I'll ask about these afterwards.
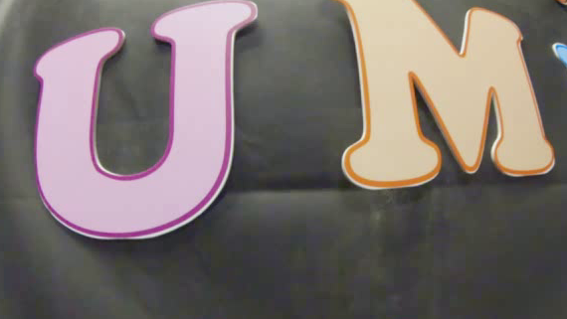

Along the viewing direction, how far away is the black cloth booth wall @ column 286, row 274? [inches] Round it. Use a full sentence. The estimated depth of the black cloth booth wall @ column 286, row 274 from the camera is 12 inches.
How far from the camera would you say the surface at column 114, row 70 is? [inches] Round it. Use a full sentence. The surface at column 114, row 70 lies at roughly 14 inches from the camera.
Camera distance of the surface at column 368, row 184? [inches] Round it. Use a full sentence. From the viewpoint of this photo, the surface at column 368, row 184 is 12 inches away.
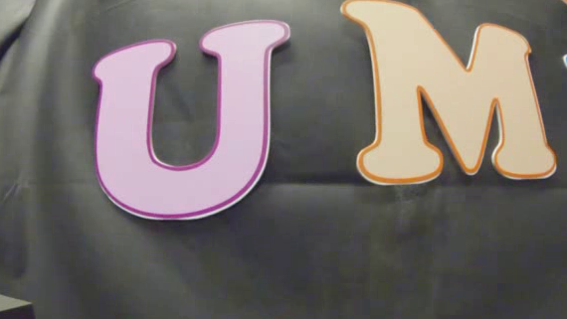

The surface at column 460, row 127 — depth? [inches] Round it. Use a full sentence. Measured from the camera, the surface at column 460, row 127 is 15 inches away.
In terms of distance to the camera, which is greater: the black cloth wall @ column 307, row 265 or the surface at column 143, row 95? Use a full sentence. As for the black cloth wall @ column 307, row 265 and the surface at column 143, row 95, the farther away is the surface at column 143, row 95.
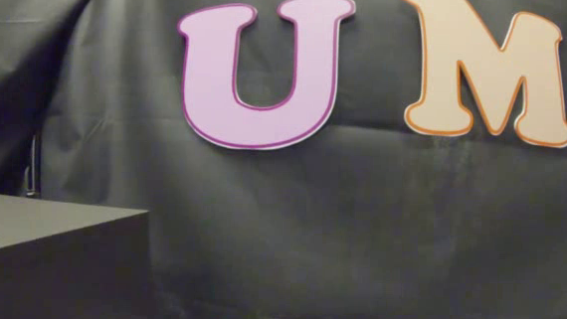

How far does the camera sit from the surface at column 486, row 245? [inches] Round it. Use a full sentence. Looking through the camera, the surface at column 486, row 245 is about 17 inches away.
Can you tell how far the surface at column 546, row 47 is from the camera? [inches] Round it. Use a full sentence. From the viewpoint of this photo, the surface at column 546, row 47 is 17 inches away.
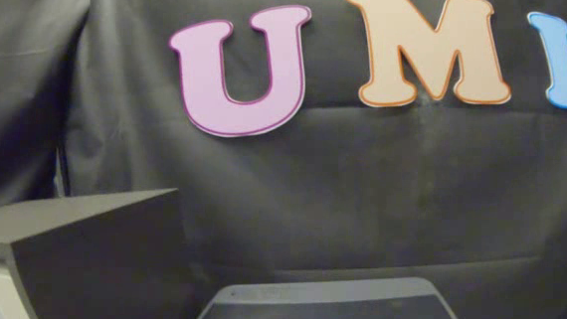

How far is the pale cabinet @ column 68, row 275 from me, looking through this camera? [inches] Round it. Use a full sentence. The photo places the pale cabinet @ column 68, row 275 at a depth of 8 inches.
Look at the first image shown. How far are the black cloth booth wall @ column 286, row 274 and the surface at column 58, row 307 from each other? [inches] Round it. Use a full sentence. distance from the black cloth booth wall @ column 286, row 274 to the surface at column 58, row 307 is roughly 11 inches
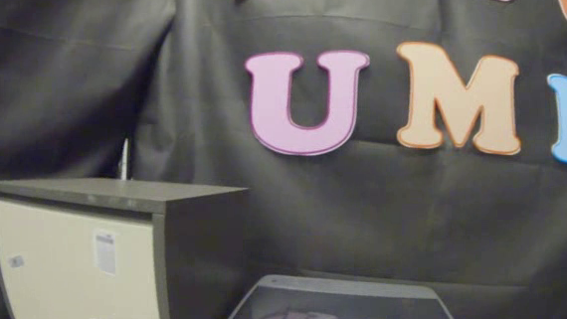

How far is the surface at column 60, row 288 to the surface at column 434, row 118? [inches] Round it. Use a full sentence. The direct distance between the surface at column 60, row 288 and the surface at column 434, row 118 works out to 32 inches.
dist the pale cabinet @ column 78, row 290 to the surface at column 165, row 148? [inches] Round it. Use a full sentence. From the pale cabinet @ column 78, row 290 to the surface at column 165, row 148 it is 21 inches.
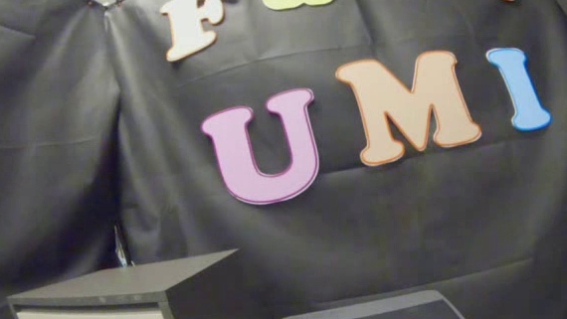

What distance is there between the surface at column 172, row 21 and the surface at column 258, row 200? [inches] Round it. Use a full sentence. A string stretched from the surface at column 172, row 21 to the surface at column 258, row 200 would measure 28 inches.
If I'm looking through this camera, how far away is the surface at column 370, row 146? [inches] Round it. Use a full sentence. The camera is separated from the surface at column 370, row 146 by 30 inches.
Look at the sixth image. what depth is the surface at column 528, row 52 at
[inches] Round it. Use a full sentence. The photo places the surface at column 528, row 52 at a depth of 29 inches.
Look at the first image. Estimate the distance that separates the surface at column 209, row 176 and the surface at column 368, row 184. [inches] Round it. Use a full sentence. The estimated distance from the surface at column 368, row 184 to the surface at column 209, row 176 is 6 inches.
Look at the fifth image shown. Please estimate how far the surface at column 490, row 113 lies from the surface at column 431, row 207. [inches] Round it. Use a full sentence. As the crow flies, the surface at column 490, row 113 to the surface at column 431, row 207 is 13 inches.
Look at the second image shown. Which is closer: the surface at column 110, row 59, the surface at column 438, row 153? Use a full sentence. Of the surface at column 110, row 59 and the surface at column 438, row 153, the camera is closer to the surface at column 438, row 153.
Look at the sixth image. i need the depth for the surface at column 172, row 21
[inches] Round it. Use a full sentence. The camera is separated from the surface at column 172, row 21 by 37 inches.
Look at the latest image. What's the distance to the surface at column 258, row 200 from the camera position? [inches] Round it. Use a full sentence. From the lens, the surface at column 258, row 200 is about 32 inches away.
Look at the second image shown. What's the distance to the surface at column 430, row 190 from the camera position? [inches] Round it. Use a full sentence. Along the camera's viewing axis, the surface at column 430, row 190 is 15 inches out.
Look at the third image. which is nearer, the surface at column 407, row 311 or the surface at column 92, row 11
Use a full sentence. Comparing the surface at column 407, row 311 with the surface at column 92, row 11, the nearer to the camera is the surface at column 407, row 311.
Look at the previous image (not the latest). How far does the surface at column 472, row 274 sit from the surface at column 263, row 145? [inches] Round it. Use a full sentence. The distance from the surface at column 263, row 145 to the surface at column 472, row 274 is 26 inches.
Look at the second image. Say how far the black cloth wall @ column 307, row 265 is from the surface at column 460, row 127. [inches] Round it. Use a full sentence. The straight-line distance between the black cloth wall @ column 307, row 265 and the surface at column 460, row 127 is 11 inches.
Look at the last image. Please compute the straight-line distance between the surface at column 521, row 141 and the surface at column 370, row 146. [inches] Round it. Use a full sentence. The segment joining the surface at column 521, row 141 and the surface at column 370, row 146 has a length of 17 inches.
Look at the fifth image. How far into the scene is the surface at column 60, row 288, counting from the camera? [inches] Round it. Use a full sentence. The surface at column 60, row 288 has a depth from the camera of 13 inches.
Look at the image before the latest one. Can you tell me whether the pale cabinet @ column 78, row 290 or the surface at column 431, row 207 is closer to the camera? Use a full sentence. Comparing how far the pale cabinet @ column 78, row 290 and the surface at column 431, row 207 are from the camera, the nearer is the pale cabinet @ column 78, row 290.
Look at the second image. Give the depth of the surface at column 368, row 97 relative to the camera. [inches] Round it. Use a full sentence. The surface at column 368, row 97 appears at a camera distance of 16 inches.
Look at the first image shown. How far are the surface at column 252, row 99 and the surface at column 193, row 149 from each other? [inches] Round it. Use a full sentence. The real-world distance between the surface at column 252, row 99 and the surface at column 193, row 149 is approximately 3 inches.
